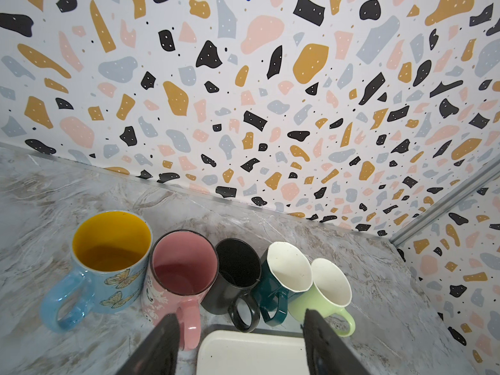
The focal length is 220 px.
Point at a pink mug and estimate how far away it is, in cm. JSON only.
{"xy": [183, 267], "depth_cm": 34.7}
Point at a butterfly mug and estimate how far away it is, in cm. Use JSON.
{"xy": [112, 238], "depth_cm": 29.7}
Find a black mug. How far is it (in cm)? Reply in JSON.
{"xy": [238, 277], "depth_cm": 38.4}
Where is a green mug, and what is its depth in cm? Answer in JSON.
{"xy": [328, 283], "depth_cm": 40.8}
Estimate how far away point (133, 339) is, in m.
0.298
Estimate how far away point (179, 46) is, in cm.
35.5
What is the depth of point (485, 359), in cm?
55.5
